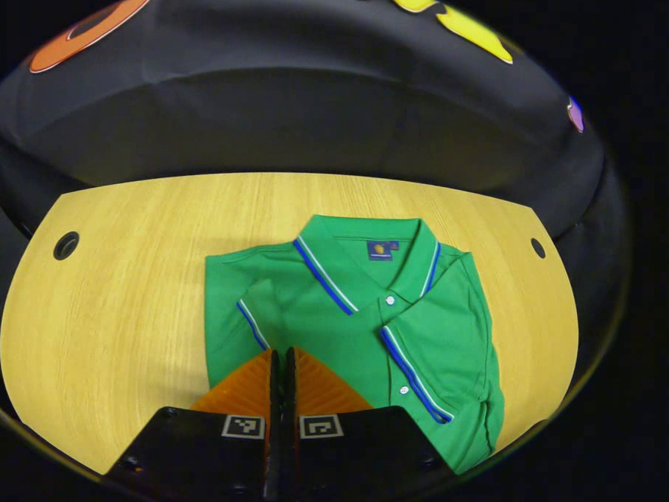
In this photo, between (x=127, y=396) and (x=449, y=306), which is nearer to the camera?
(x=127, y=396)

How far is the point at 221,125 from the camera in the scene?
0.222m

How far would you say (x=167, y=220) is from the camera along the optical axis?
234 mm

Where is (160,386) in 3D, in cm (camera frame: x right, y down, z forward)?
(-14.3, 13.6, 12.8)

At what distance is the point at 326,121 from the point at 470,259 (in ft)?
0.866

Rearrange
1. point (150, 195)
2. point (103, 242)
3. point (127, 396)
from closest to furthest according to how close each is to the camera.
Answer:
point (127, 396) → point (103, 242) → point (150, 195)

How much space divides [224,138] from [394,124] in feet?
0.713

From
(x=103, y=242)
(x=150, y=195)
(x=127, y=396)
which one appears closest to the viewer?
(x=127, y=396)

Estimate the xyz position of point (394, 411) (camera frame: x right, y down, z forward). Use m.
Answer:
(0.027, 0.067, 0.068)

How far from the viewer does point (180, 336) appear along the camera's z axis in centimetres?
16.4

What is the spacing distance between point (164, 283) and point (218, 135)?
0.210 m

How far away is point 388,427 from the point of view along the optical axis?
58mm

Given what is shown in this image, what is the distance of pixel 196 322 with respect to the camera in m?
0.175

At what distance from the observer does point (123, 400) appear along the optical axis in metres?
0.104

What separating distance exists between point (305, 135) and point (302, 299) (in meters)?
0.221

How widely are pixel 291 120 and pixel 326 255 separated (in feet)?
0.609

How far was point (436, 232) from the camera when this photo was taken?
304 mm

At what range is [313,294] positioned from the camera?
0.215 m

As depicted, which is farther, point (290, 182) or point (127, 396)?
point (290, 182)

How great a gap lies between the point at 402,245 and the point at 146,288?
0.942 ft

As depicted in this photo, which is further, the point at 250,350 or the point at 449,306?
the point at 449,306

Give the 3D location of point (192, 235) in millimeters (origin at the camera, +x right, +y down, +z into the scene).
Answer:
(-158, -21, 229)

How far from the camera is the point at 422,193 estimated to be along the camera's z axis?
1.144 feet
